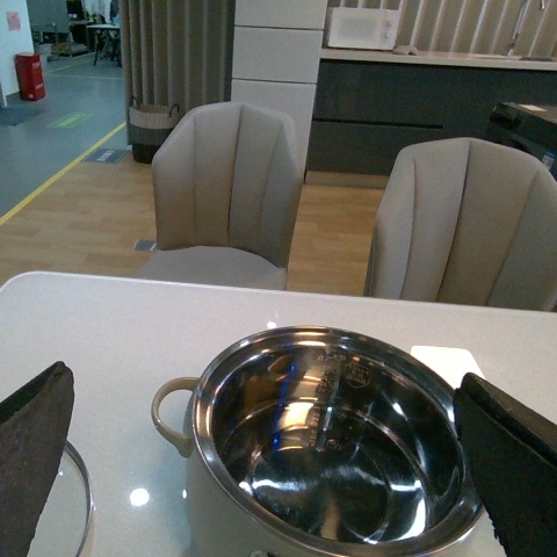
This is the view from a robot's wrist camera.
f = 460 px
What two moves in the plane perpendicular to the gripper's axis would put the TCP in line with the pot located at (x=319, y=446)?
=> Right 9.2 cm, down 30.0 cm.
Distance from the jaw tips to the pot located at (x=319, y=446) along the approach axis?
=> Approx. 24.1 cm.
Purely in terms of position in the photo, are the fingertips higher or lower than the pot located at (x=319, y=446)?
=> Higher.
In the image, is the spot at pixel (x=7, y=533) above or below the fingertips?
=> Below.
